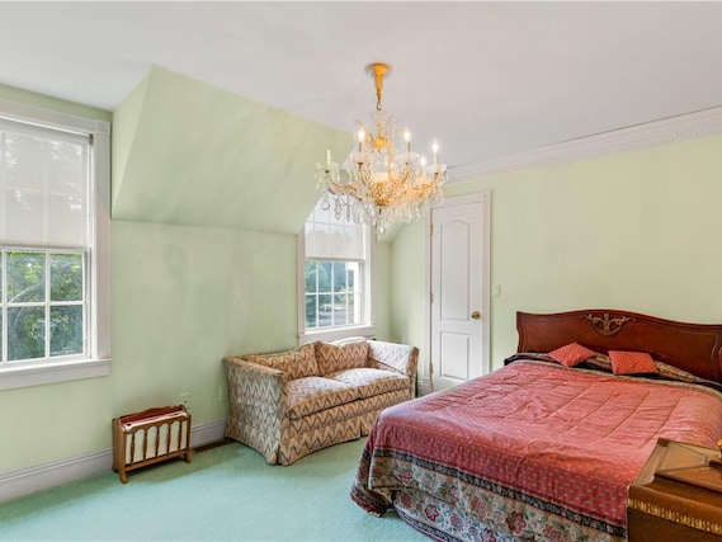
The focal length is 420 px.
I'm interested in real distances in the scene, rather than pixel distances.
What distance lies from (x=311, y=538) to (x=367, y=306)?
2958 millimetres

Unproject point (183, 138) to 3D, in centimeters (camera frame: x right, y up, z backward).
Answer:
(-121, 90, -288)

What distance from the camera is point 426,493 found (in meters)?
2.18

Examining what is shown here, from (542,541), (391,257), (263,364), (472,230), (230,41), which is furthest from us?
(391,257)

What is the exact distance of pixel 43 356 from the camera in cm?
283

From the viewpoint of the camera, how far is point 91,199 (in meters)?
2.97

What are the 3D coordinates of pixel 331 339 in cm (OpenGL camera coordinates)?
(-31, -73, -446)

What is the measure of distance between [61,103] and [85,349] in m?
1.69

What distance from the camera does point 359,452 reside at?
3299 mm

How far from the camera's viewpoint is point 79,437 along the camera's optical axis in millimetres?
2868

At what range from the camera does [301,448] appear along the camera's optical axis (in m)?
3.15

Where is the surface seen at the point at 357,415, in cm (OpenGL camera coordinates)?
(-3, -122, -353)

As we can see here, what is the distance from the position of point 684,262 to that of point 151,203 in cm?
403

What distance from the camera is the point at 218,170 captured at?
323cm

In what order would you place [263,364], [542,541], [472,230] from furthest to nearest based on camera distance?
[472,230]
[263,364]
[542,541]

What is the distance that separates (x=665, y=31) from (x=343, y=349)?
3336 mm

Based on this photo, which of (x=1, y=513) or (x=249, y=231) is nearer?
(x=1, y=513)

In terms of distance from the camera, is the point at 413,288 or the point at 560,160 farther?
the point at 413,288

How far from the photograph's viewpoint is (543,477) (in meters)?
1.75

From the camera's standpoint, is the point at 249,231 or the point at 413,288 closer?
the point at 249,231

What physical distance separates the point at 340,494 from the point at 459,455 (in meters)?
1.02

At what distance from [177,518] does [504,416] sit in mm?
1921

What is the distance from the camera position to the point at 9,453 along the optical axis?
2.61m
